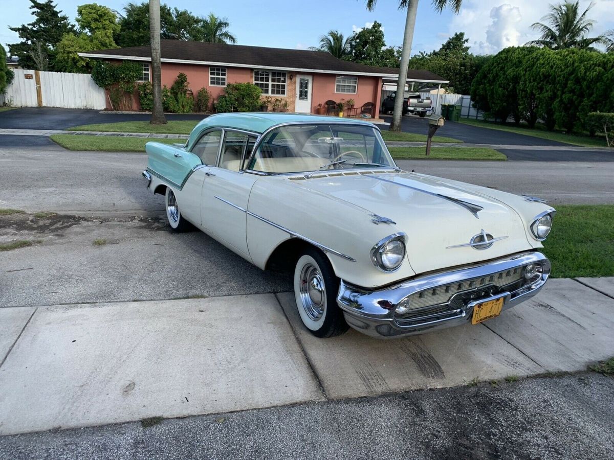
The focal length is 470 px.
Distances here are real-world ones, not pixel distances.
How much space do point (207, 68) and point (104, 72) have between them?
5276 millimetres

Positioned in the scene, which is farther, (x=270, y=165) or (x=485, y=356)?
(x=270, y=165)

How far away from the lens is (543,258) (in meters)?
3.41

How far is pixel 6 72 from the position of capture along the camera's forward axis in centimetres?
2520

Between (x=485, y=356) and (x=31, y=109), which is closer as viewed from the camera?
(x=485, y=356)

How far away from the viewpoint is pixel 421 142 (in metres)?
18.3

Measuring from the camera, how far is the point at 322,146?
4312 mm

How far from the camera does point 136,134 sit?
15.8 m

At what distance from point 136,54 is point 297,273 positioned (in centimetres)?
2448

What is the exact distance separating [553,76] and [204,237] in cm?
2721

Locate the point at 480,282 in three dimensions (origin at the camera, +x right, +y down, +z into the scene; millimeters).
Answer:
(1145, 350, 3100)

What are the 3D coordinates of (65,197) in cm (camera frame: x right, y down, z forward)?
(-371, -50, 721)

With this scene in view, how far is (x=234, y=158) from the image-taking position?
4453 mm

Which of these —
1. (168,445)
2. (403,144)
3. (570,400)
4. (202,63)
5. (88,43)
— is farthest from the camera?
(88,43)

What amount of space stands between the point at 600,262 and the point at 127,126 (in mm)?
16184

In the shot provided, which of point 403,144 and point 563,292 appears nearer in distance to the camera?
point 563,292

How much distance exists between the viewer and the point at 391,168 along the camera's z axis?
4477mm

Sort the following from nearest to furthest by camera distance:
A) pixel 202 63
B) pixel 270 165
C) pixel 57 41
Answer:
pixel 270 165 → pixel 202 63 → pixel 57 41

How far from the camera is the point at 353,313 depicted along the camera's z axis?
286 centimetres

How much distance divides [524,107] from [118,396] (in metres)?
31.6

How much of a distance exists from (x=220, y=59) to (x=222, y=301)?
78.8 ft

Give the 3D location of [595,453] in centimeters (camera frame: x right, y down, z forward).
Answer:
(151, 117, 245)

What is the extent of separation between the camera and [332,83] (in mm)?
27516
